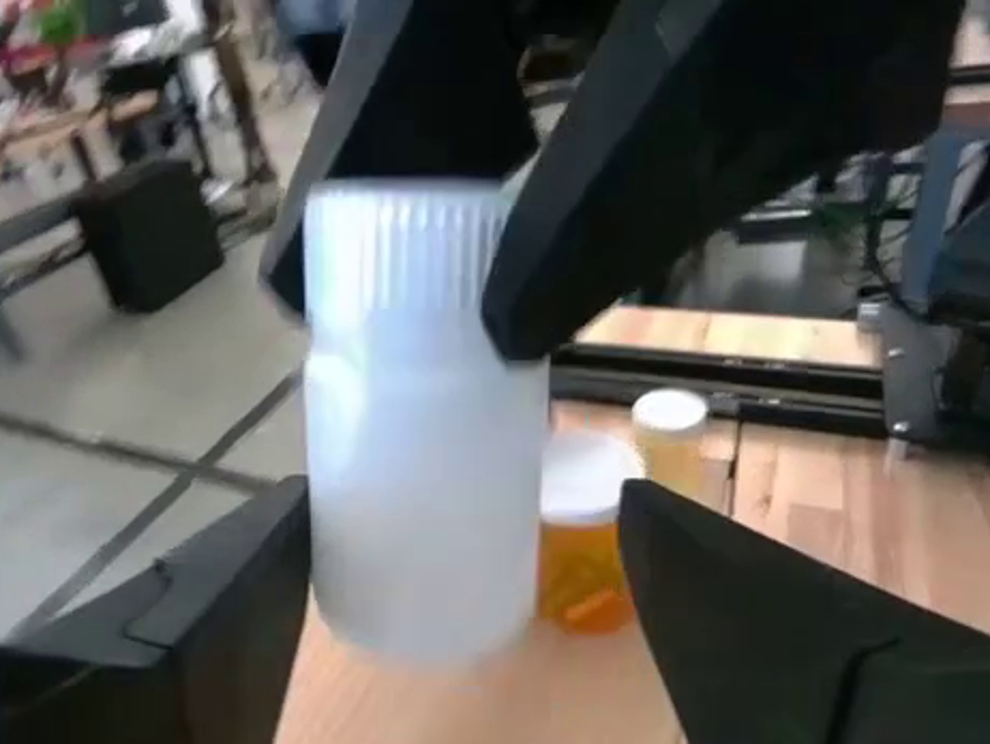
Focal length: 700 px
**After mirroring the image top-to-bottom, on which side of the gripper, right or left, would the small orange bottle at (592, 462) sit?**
Right.

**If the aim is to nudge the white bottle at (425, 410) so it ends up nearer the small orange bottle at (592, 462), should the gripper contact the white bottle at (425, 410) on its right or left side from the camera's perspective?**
Left.

